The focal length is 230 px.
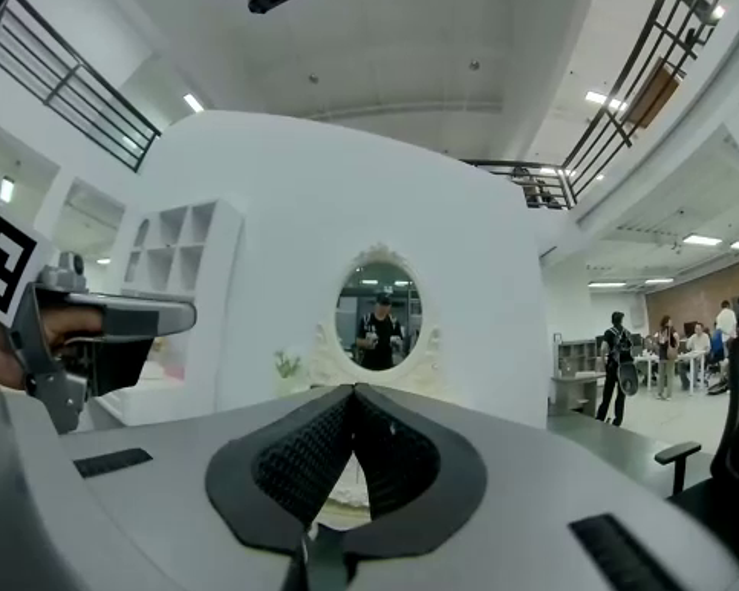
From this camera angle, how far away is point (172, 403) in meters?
0.92

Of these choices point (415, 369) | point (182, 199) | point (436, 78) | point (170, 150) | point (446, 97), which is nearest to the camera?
point (415, 369)

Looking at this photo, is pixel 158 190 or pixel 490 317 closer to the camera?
pixel 490 317

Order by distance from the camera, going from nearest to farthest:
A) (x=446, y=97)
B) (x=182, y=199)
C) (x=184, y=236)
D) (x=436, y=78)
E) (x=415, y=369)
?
1. (x=415, y=369)
2. (x=184, y=236)
3. (x=182, y=199)
4. (x=436, y=78)
5. (x=446, y=97)

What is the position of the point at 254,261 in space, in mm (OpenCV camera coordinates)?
(-719, -209, 1331)

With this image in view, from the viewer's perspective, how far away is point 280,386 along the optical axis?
104.8cm

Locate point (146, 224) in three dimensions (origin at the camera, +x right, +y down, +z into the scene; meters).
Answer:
(-1.777, -0.533, 1.310)

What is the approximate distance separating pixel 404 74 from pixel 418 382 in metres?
5.23

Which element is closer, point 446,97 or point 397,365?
point 397,365

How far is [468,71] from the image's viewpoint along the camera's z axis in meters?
3.02

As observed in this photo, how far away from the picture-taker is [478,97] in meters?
3.56

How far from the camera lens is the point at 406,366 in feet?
3.52

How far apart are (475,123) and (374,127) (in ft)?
7.63

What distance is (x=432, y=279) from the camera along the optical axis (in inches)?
46.04

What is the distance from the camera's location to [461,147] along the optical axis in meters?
4.78

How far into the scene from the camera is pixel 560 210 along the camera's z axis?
243.5 cm

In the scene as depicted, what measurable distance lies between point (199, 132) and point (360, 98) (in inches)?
144.52

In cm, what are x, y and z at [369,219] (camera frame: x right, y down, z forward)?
(0.4, -43.5, 128.0)

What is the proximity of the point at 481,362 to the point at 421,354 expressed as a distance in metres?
0.30

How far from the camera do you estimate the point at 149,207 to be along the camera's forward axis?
1626mm

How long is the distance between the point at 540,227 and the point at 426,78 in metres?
3.58

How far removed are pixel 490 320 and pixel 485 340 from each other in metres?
0.10

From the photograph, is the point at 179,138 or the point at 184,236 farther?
the point at 179,138
